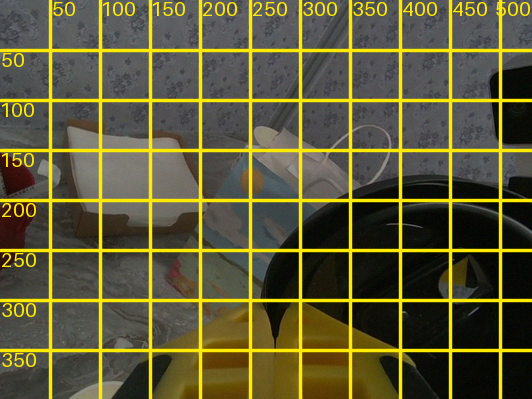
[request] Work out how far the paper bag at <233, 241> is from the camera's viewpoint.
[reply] 40.3 cm
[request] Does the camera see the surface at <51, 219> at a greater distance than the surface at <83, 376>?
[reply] Yes
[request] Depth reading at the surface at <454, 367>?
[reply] 10.9 cm
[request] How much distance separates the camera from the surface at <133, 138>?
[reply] 62.0 cm
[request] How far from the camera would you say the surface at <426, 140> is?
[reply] 74.2 cm
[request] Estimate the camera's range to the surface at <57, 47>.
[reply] 51.1 cm
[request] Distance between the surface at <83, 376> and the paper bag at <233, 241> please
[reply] 22.6 cm
